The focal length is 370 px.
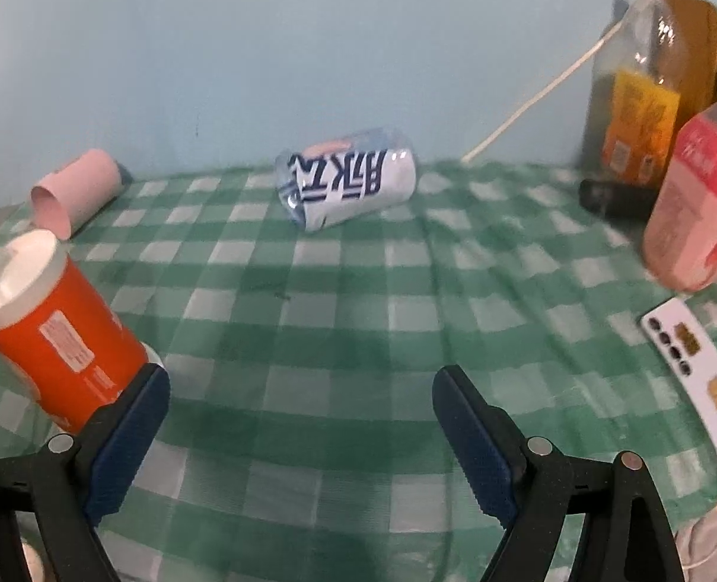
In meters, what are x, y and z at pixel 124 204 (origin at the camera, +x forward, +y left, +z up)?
(0.349, 0.266, 0.099)

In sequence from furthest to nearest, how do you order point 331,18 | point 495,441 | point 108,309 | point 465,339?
point 331,18 > point 465,339 > point 108,309 > point 495,441

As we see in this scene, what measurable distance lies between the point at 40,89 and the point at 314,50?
0.36 metres

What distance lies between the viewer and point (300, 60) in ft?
1.03

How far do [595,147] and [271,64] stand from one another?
40.6 centimetres

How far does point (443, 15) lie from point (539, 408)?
1.141ft

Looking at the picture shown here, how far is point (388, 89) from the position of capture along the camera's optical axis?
1.110 feet

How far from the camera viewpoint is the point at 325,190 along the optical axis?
259 millimetres

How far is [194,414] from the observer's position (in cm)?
18.2

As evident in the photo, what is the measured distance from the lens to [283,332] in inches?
8.91

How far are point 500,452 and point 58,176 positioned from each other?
1.395 ft

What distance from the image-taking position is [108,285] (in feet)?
0.84

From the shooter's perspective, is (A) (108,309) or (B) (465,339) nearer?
(A) (108,309)

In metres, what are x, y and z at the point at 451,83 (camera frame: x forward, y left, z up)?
(0.333, -0.106, 0.215)

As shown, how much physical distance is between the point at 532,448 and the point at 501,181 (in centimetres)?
34.0

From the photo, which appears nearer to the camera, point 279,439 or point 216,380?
point 279,439

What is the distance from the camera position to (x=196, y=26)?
0.891ft

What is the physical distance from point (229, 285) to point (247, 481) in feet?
0.48

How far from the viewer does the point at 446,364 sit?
0.684ft

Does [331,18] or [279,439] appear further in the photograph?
[331,18]

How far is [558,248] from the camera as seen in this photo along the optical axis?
10.87 inches

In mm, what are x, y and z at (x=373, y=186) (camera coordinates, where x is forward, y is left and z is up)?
(276, -13, 81)

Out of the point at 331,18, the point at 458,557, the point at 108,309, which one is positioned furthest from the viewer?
the point at 331,18
